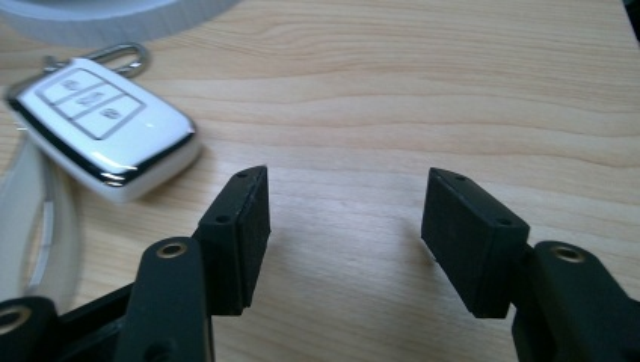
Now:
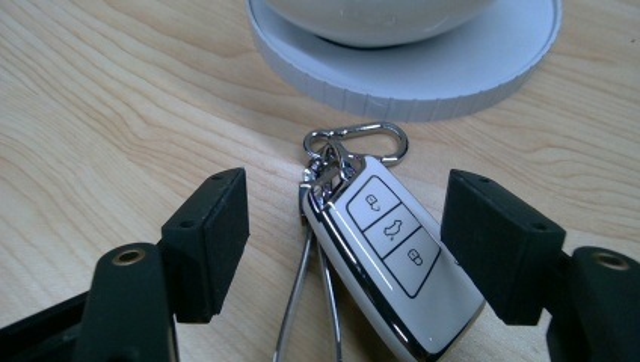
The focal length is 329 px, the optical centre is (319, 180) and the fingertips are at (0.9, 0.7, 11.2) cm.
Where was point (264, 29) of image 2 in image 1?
out of view
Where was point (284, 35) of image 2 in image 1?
out of view
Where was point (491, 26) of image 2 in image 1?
out of view
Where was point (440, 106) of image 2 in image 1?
[167, 15]
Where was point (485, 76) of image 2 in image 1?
out of view
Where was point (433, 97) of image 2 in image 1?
[152, 6]
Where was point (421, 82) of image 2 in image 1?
out of view
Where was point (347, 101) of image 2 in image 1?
[86, 36]
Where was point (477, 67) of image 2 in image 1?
out of view
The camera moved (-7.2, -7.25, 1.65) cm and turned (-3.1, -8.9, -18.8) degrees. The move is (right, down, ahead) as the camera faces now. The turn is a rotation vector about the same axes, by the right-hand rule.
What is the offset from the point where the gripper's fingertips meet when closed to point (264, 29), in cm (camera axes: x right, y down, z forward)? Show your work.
In image 1: out of view, so can't triangulate
Depth ≈ 16.5 cm
Right of the camera = (x - centre x) · depth / focal length = (264 - 319) · 16.5 / 329 = -2.8 cm
Down from the camera = (y - centre y) · depth / focal length = (29 - 180) · 16.5 / 329 = -7.6 cm
From the fingertips = (right, down, depth) - fingertips = (-2.8, -7.6, 16.5) - (0.9, 0.7, 11.2) = (-3.7, -8.3, 5.3) cm
Between the fingers? no
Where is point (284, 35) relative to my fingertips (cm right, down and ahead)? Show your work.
In image 1: out of view, so can't triangulate
Depth ≈ 16.3 cm
Right of the camera = (x - centre x) · depth / focal length = (284 - 319) · 16.3 / 329 = -1.7 cm
Down from the camera = (y - centre y) · depth / focal length = (35 - 180) · 16.3 / 329 = -7.2 cm
From the fingertips = (right, down, depth) - fingertips = (-1.7, -7.2, 16.3) - (0.9, 0.7, 11.2) = (-2.6, -7.9, 5.1) cm
Between the fingers? no
